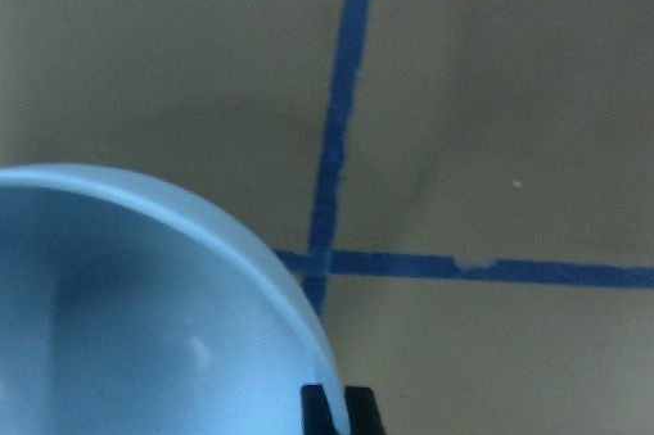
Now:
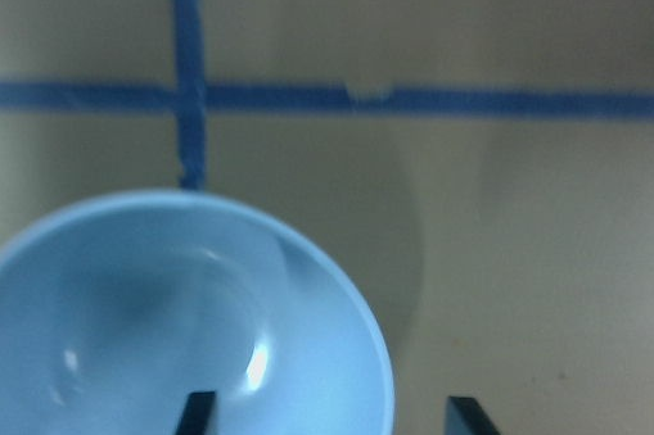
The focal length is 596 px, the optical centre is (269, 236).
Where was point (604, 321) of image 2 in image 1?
out of view
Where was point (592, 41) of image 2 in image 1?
out of view
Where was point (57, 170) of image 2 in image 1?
hidden
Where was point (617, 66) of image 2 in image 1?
out of view
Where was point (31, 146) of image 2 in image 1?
hidden
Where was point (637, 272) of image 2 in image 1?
out of view
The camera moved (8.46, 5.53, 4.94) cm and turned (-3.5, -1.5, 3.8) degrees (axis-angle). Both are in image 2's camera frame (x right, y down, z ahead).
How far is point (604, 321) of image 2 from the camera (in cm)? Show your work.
Match in image 1: out of view, so can't triangulate
Depth ~ 23.3 cm
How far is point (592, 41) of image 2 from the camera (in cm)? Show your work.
Match in image 1: out of view, so can't triangulate
Depth ~ 19.9 cm
